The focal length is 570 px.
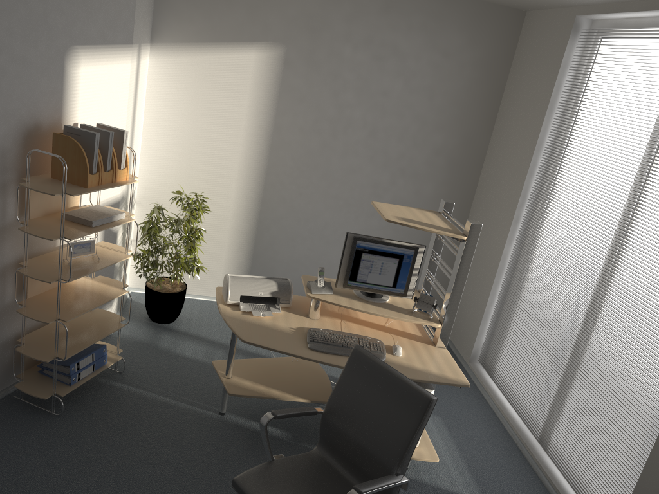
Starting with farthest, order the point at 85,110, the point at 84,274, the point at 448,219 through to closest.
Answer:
1. the point at 448,219
2. the point at 85,110
3. the point at 84,274

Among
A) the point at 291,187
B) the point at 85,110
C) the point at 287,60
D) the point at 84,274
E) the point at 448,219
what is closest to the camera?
the point at 84,274

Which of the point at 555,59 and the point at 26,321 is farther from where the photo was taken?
the point at 555,59

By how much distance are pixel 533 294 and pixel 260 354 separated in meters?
2.15

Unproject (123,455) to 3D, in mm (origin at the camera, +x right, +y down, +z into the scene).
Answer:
(-1157, 1175, 3212)

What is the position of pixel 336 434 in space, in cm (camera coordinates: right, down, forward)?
(3, 88, 269)

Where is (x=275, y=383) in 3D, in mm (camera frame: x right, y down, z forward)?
(-348, 880, 3692)

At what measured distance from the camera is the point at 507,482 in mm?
3647

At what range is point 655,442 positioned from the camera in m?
2.90

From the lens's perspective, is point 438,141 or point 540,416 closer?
point 540,416

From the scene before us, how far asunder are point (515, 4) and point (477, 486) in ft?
12.0

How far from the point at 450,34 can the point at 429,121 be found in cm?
74

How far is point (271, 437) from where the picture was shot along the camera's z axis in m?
3.61

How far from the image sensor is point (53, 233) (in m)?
3.11

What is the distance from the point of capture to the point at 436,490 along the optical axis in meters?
3.44

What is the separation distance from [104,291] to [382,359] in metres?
1.82

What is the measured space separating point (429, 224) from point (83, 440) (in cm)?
238

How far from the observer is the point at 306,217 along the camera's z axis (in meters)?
5.17

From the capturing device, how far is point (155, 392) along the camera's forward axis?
3811 millimetres

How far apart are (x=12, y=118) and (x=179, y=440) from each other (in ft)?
6.68

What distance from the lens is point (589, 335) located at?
361 centimetres

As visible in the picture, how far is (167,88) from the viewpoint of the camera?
4.61m

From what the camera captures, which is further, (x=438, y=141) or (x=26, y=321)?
(x=438, y=141)
